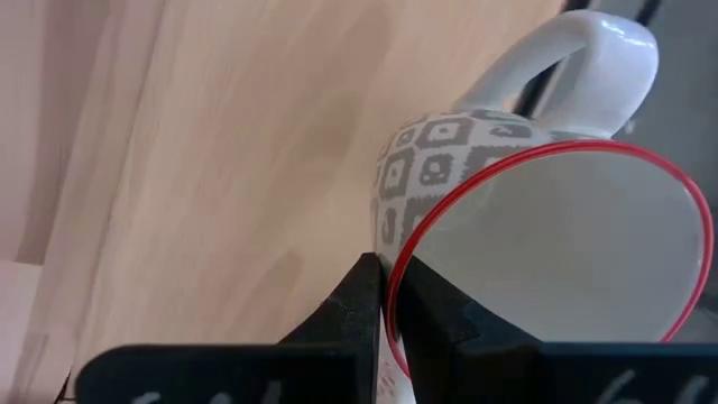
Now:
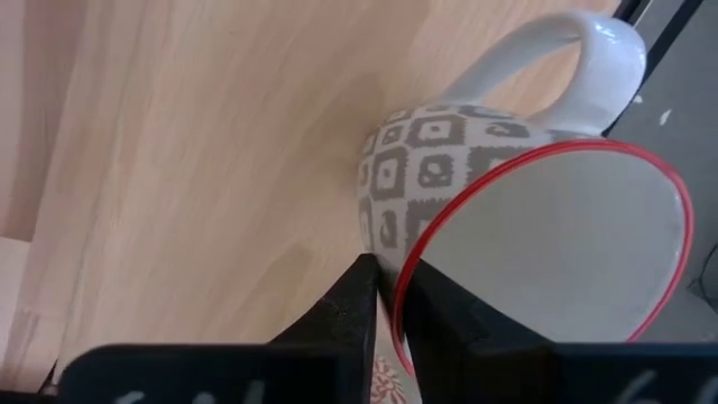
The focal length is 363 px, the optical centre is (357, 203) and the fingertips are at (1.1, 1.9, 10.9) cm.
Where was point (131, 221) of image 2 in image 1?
[141, 234]
